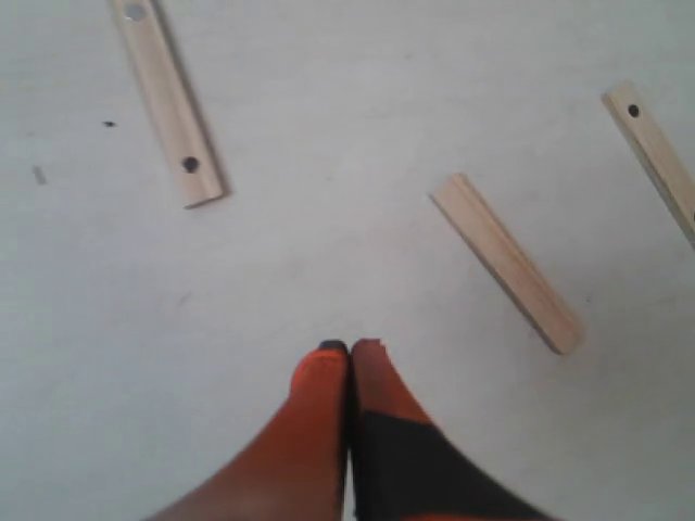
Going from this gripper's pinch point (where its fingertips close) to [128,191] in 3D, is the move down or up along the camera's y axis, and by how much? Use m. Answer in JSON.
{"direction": "up", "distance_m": 0.052}

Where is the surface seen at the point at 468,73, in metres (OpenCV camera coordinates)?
(0.068, -0.090, 0.296)

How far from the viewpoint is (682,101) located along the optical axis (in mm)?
335

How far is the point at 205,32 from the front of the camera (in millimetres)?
260

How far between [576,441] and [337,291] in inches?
5.98

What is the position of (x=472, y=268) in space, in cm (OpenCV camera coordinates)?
(6.7, 1.7, 28.2)

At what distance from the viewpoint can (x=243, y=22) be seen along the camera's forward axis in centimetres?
26.6

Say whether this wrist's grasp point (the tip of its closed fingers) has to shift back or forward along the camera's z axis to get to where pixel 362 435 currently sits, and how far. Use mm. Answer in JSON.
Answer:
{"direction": "back", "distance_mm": 33}

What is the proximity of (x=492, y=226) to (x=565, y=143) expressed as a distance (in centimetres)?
7.0

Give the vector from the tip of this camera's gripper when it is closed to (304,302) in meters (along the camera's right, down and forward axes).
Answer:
(-0.021, 0.000, 0.136)

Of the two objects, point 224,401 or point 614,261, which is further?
point 614,261

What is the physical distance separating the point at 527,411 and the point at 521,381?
0.61 inches

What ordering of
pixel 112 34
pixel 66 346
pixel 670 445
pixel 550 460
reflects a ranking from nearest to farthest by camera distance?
pixel 66 346 < pixel 112 34 < pixel 550 460 < pixel 670 445

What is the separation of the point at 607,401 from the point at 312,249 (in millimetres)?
182

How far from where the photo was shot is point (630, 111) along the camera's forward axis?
0.323 meters

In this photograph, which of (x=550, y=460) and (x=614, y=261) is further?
(x=614, y=261)

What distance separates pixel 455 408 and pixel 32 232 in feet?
0.693

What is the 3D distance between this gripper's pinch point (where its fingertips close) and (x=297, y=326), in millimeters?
136

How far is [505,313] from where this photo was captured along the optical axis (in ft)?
0.930

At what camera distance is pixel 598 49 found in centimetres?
32.3

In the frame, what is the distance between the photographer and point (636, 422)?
0.297 metres

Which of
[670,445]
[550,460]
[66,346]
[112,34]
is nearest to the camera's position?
[66,346]

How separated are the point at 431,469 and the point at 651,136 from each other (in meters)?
0.318

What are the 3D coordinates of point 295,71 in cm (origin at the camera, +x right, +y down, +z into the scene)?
(-2.5, -8.3, 27.0)

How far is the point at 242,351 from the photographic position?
245 mm

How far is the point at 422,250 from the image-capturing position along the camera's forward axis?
0.275 m

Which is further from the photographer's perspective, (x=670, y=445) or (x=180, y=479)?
(x=670, y=445)
